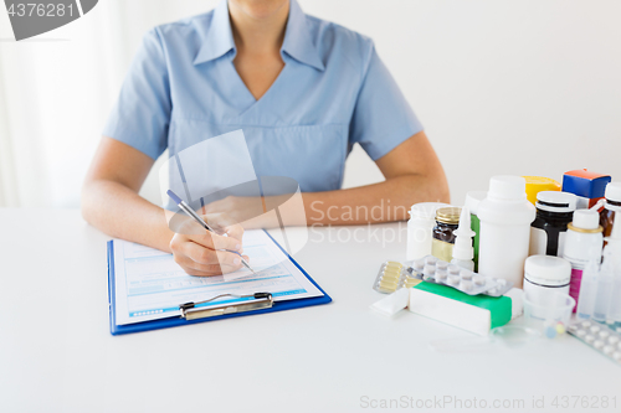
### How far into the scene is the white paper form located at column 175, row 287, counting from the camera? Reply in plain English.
Close to 81.8 cm.

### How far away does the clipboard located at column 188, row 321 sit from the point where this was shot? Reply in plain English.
Estimated at 74.2 cm.

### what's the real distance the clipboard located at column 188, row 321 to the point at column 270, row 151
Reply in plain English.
About 52.3 cm apart.

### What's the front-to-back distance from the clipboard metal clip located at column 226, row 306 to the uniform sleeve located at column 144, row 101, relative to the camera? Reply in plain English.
The uniform sleeve located at column 144, row 101 is 43.1 cm farther back.

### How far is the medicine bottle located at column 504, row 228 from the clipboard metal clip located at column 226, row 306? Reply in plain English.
approx 30.5 cm

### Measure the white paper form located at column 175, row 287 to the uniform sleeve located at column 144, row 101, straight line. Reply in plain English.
Somewhere around 47.3 cm.

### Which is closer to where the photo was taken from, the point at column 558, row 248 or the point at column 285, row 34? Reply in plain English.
Going with the point at column 558, row 248.

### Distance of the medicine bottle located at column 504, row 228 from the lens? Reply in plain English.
74.9 cm.

